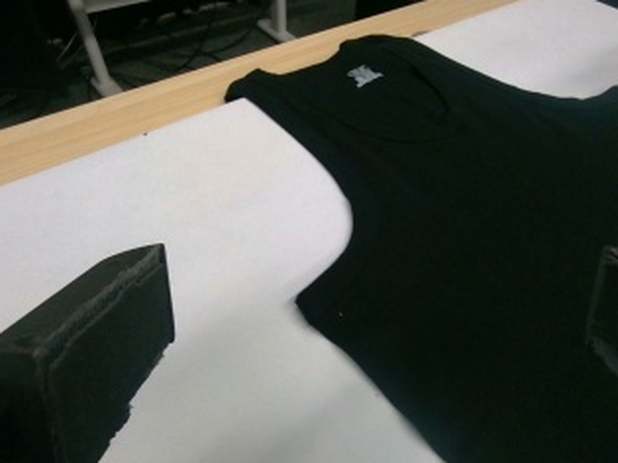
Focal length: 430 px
### depth of point 99,118
Roughly 0.375 m from the viewpoint.

### which one is more distant point 185,340 or point 381,61
Point 381,61, I'd say.

### How far does point 71,40 lie from the point of view of this shot?
I'd say 1.534 m.

### Is point 360,383 less than 0.1 m from the camera? Yes or no?
No

### dist point 456,381 to point 185,340?
Around 0.138 m, point to point.

